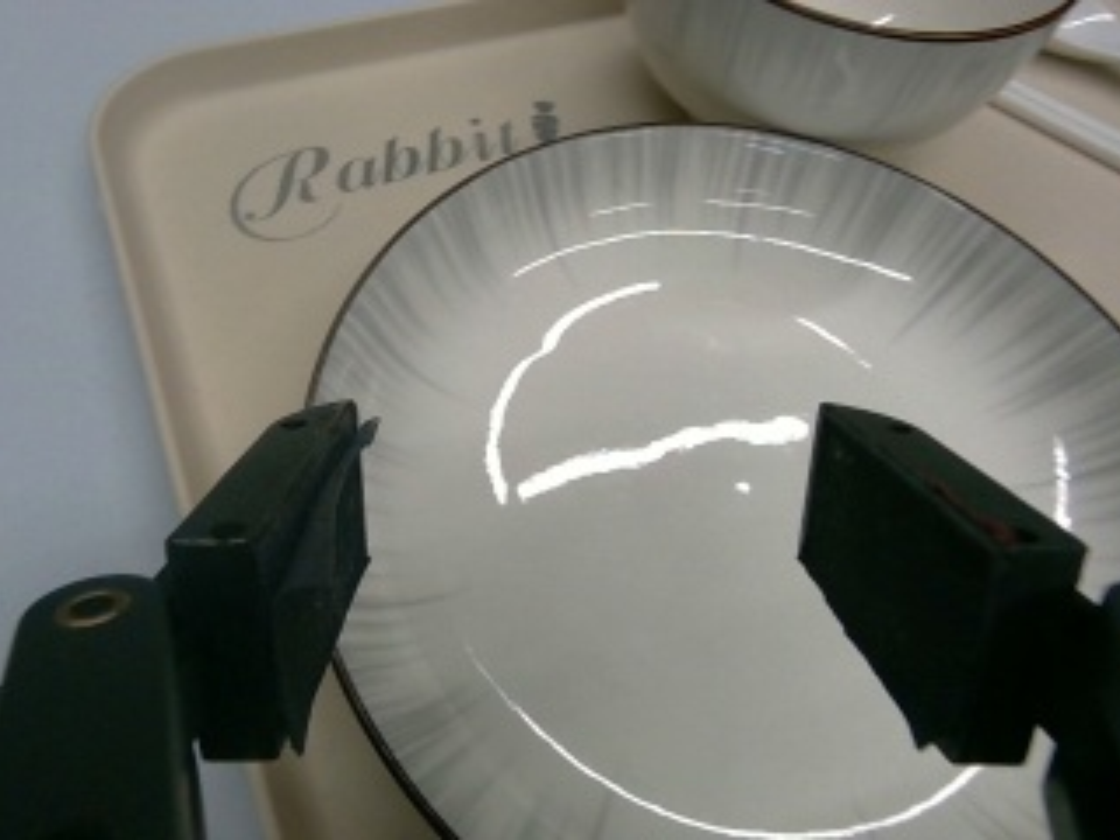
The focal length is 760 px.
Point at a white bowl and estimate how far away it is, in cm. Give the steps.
Pixel: (866, 71)
Endpoints: (652, 71), (1013, 71)
Span in pixels = 1013 - 652 = 361 px
Real span ~ 8.2 cm
Distance = focal length * real span / span in pixels = 760 * 8.2 / 361 = 17.3 cm
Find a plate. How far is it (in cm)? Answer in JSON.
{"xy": [677, 281], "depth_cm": 20.4}
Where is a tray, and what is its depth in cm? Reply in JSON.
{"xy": [281, 141], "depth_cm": 22.0}
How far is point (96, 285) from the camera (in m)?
0.193
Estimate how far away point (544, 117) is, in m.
0.235
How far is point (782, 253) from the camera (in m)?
0.203
